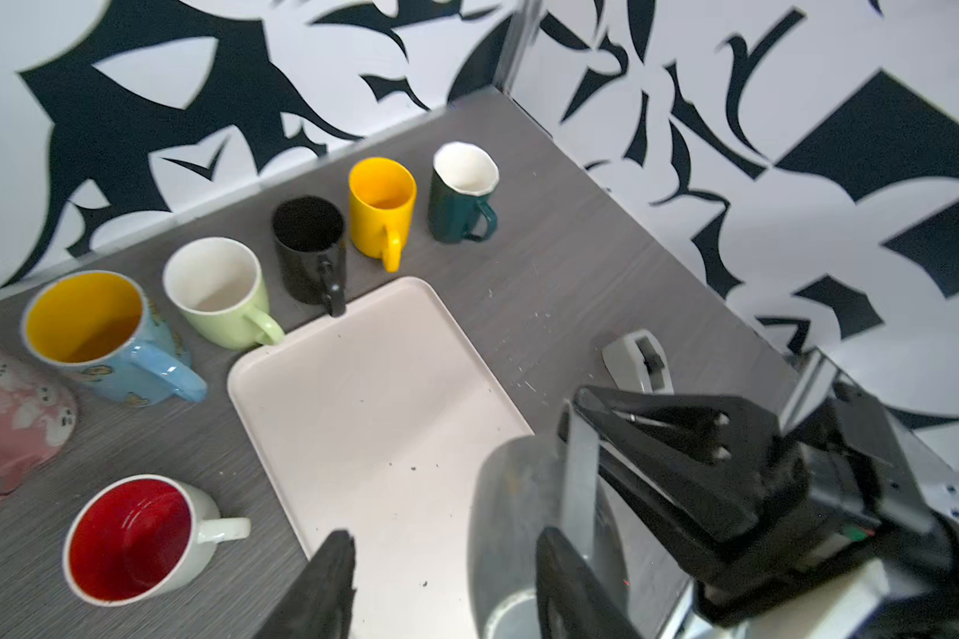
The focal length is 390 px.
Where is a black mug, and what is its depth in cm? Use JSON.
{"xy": [318, 253], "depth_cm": 41.1}
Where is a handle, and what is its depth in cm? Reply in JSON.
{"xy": [148, 357], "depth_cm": 32.7}
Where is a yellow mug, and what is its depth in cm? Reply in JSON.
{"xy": [383, 184], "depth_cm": 50.9}
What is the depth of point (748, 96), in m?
0.55
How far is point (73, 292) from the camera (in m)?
0.33
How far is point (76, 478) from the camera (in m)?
0.37
